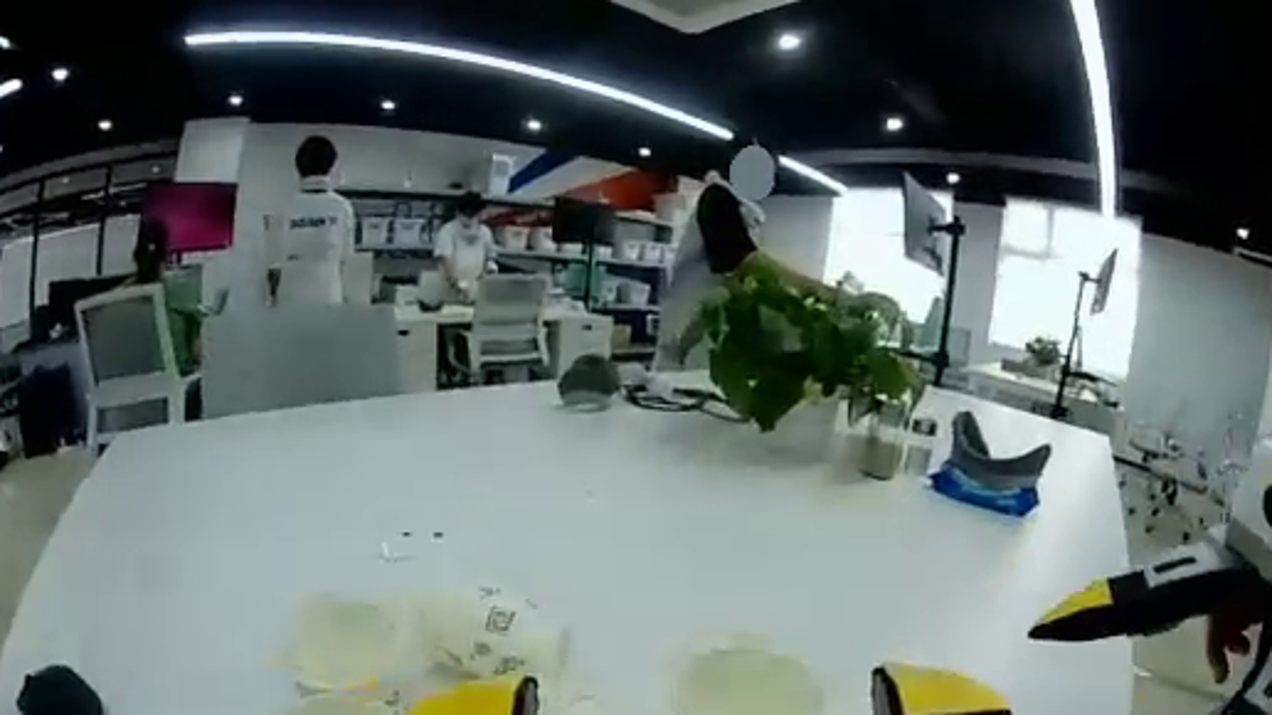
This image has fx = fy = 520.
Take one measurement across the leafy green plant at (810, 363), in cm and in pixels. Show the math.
Actual size ≈ 30.4 cm
Endpoints: (734, 279), (859, 416)
Size in pixels = sqrt((859 - 734)^2 + (416 - 279)^2) = 185 px
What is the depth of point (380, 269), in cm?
405.1
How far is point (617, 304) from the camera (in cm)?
572.4
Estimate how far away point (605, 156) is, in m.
5.531
